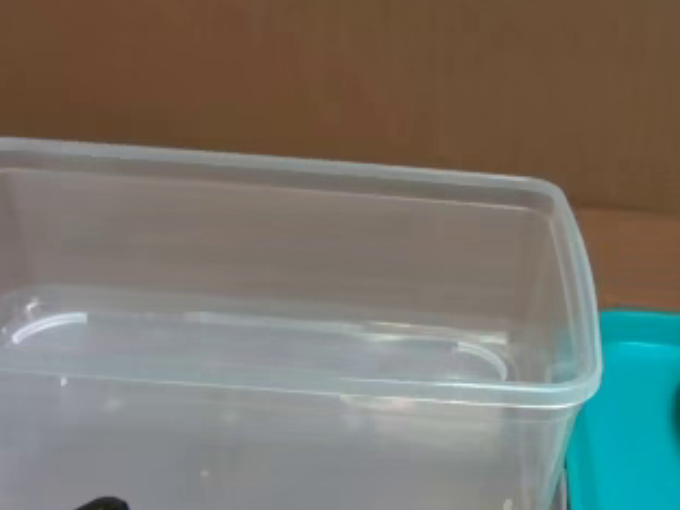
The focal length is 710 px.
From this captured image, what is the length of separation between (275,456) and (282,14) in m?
0.429

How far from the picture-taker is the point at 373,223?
0.388 meters

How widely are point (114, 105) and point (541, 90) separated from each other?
14.89 inches

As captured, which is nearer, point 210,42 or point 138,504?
point 138,504

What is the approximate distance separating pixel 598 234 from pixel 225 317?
0.300m

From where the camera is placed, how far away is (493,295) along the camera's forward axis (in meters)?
0.393

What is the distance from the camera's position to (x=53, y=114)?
707 mm

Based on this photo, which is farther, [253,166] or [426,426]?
[253,166]

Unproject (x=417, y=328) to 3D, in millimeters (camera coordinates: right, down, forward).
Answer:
(46, 43, 415)

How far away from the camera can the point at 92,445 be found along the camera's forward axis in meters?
0.283

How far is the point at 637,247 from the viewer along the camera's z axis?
0.524m

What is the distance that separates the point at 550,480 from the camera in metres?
0.259

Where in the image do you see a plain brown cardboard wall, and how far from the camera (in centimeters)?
(436, 25), 56.8 centimeters

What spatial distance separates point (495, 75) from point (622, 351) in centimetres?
27.4

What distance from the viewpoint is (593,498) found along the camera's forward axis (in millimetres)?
298

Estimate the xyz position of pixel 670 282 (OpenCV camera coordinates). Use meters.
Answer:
(0.238, 0.019, 0.479)

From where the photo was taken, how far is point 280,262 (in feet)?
1.365

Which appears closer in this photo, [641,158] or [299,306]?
[299,306]
